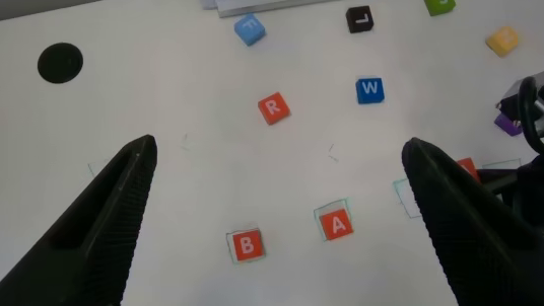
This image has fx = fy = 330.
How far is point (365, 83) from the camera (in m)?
0.420
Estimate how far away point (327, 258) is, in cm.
38.8
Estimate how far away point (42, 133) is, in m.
0.410
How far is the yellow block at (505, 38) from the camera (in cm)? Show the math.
Real span ≈ 3.6 cm
Edges: (494, 50), (513, 30)
Span in pixels = sqrt((513 - 494)^2 + (50 - 30)^2) = 28 px
Depth = focal length * real span / span in pixels = 330 * 3.6 / 28 = 42.4 cm
